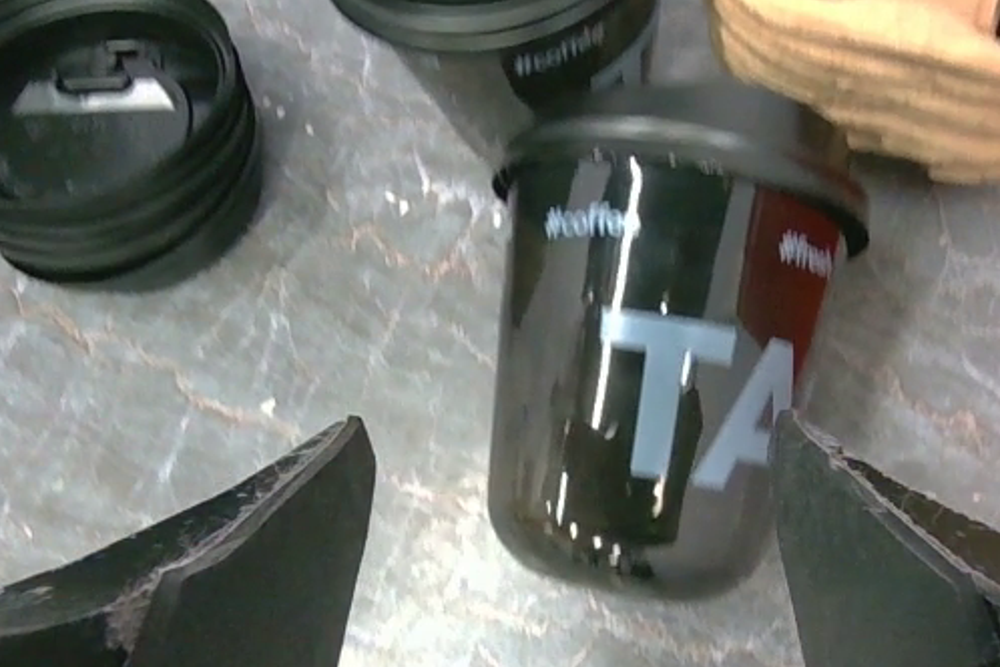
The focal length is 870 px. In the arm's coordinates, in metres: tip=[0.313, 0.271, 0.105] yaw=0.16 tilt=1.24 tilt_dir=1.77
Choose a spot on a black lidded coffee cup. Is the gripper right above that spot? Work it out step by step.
Black lidded coffee cup: pixel (645, 388)
Where the gripper would land: (587, 470)
Error right in the picture ~ 0.013 m
Error up in the picture ~ 0.015 m
Picture right, in the arm's axes = (cos(yaw), sin(yaw)) = (cos(0.16), sin(0.16)) = (0.987, 0.159)
Picture up, in the arm's axes = (-sin(yaw), cos(yaw)) = (-0.159, 0.987)
Move = error right * picture right + error up * picture up = 0.013 * (0.987, 0.159) + 0.015 * (-0.159, 0.987) = (0.010, 0.017) m
Goal = tip + move = (0.313, 0.271) + (0.010, 0.017) = (0.323, 0.288) m
Distance to move = sqrt(0.010**2 + 0.017**2) = 0.01972 m
Lined up (within 0.02 m)? 0.01972 < 0.02, so yes
